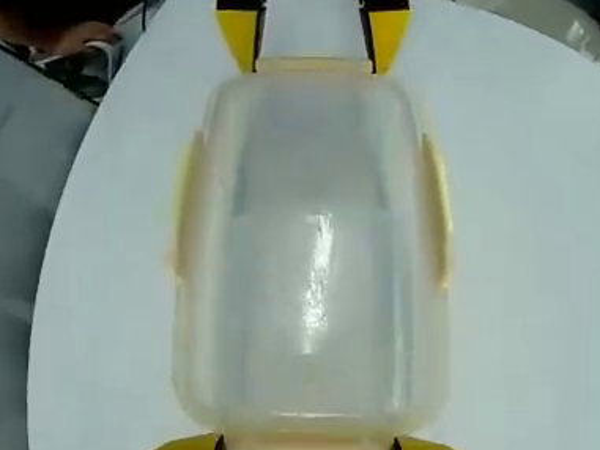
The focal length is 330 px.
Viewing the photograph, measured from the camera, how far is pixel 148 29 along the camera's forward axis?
0.367 m

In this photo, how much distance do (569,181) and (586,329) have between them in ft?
0.488

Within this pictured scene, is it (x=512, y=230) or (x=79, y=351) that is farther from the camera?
(x=512, y=230)

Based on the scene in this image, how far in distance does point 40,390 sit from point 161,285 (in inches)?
5.71

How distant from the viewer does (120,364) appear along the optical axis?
193 mm

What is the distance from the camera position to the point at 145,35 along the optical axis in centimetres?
35.9

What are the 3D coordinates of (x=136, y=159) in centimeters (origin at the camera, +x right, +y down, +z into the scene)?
(-14.2, -6.2, 26.4)

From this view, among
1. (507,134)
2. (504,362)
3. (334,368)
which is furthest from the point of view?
(507,134)

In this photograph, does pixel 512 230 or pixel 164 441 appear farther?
pixel 512 230

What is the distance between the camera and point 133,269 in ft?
0.728

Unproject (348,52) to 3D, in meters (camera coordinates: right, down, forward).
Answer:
(0.050, -0.185, 0.316)

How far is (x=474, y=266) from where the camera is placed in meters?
0.218

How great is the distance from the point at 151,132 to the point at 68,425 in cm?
25.7

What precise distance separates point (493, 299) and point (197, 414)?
0.218m

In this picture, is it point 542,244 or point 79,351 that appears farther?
point 542,244

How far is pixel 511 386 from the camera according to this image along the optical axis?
18.0cm

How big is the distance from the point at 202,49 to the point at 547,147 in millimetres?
384

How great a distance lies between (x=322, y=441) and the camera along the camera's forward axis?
9.7 cm

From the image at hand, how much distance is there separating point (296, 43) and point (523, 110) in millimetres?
256

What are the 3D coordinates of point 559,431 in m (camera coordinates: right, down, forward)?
(0.205, 0.150, 0.160)

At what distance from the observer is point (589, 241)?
0.745 ft

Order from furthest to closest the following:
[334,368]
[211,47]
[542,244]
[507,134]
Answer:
[211,47] → [507,134] → [542,244] → [334,368]

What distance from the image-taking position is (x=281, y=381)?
0.164 meters
